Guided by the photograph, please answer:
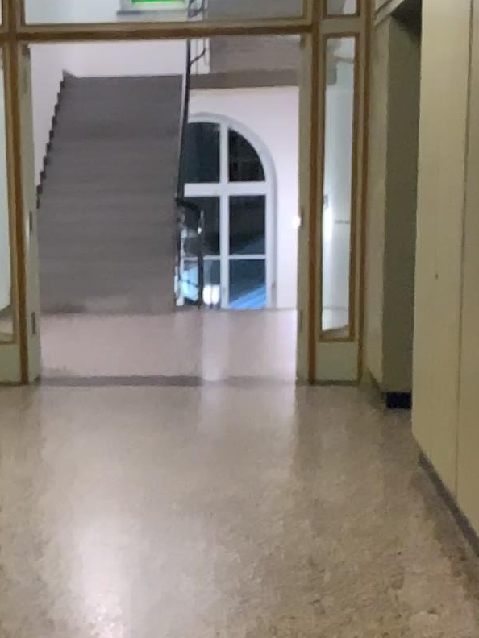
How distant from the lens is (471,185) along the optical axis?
4612 mm

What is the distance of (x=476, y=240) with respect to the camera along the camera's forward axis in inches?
176

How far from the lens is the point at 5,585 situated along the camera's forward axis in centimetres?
437

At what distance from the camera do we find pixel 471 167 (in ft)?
15.2
